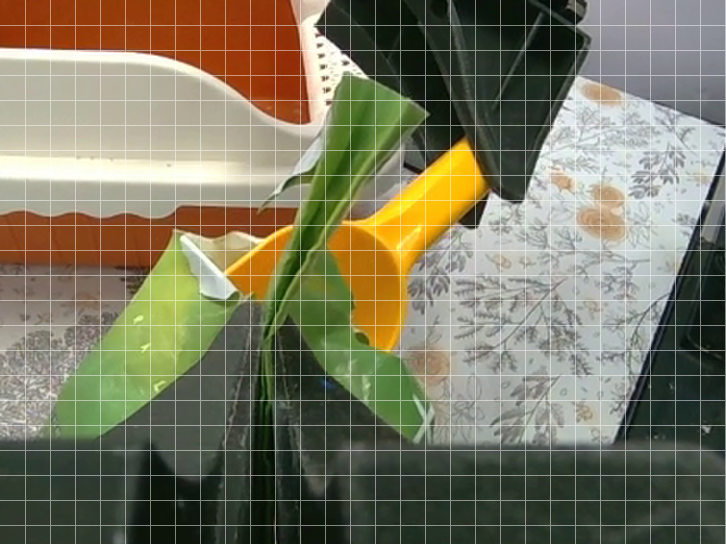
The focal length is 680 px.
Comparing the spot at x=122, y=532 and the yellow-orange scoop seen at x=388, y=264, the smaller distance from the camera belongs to the spot at x=122, y=532.
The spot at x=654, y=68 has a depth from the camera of 766 millimetres.
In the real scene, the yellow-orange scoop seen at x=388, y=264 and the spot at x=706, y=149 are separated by 549 millimetres, point to point.
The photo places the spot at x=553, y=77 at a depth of 288 millimetres.
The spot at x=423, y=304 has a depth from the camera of 481 millimetres.
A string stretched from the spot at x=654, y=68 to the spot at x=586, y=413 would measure 481 millimetres.
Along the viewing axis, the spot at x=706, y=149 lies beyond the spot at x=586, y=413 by 240 millimetres.
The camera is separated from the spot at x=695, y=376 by 478 millimetres.
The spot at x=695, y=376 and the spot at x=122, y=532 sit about 505 millimetres from each other.
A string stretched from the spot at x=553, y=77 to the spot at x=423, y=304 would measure 221 millimetres.
